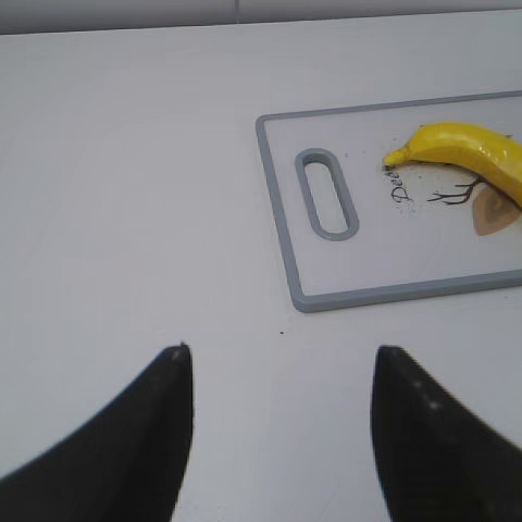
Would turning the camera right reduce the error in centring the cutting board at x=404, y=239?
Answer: Yes.
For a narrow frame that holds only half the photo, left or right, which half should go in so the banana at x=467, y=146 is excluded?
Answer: Left.
